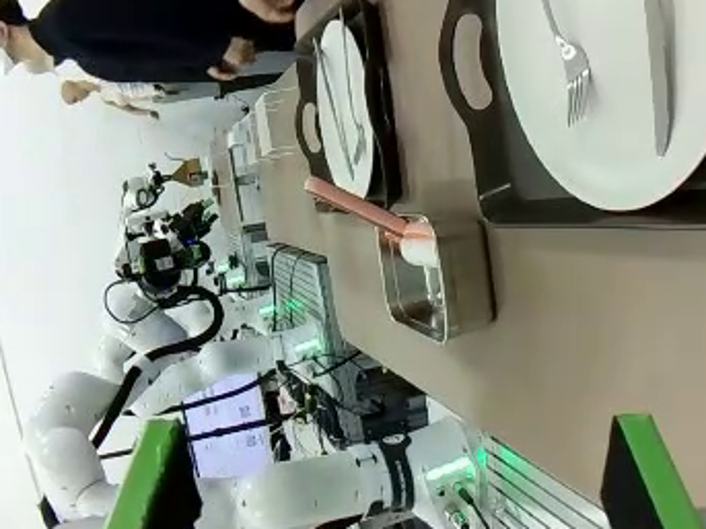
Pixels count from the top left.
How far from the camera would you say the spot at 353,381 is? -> 2.3 m
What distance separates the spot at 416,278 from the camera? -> 0.9 m
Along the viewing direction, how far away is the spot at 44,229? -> 4.7 m
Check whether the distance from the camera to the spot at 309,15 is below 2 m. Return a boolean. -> true
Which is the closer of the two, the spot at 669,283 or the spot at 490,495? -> the spot at 669,283
